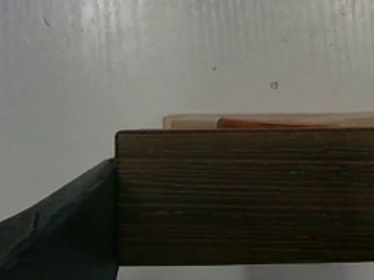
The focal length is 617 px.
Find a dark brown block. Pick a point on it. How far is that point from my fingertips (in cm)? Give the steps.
Where the fingertips would meet: pixel (252, 176), depth ≈ 14.9 cm
Dark brown block: pixel (251, 182), depth ≈ 13.4 cm
Ahead = object depth − fingertip depth = 13.4 − 14.9 = -1.5 cm
Right of the fingertips ≈ 0.0 cm
Down from the fingertips ≈ -0.1 cm
Total distance = √(ahead² + right² + down²) = √((-1.5)² + 0.0² + (-0.1)²) = 1.5 cm
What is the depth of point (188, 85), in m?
0.227
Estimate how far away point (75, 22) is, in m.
0.228
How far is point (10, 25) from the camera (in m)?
0.228
